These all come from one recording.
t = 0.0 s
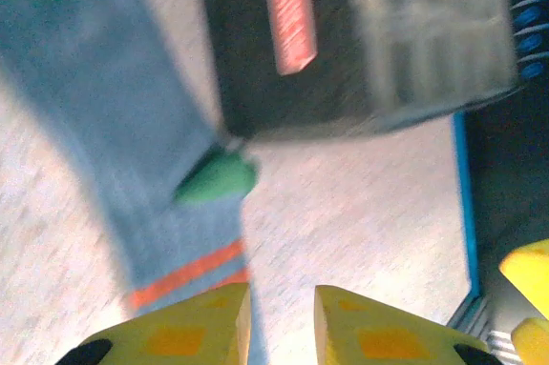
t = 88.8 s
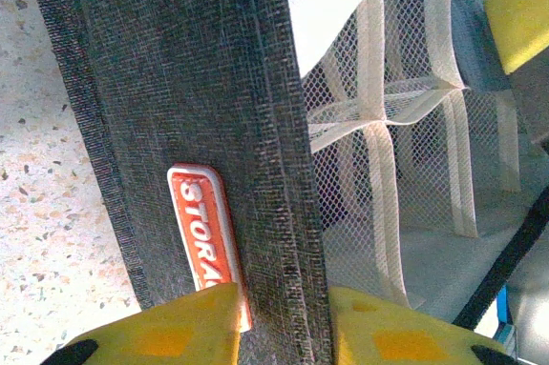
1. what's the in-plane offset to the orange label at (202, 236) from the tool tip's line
Left by 21 mm / up by 13 mm
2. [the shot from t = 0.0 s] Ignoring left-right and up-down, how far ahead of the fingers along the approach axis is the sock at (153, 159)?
Approx. 114 mm
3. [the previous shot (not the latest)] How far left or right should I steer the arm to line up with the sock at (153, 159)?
Left by 71 mm
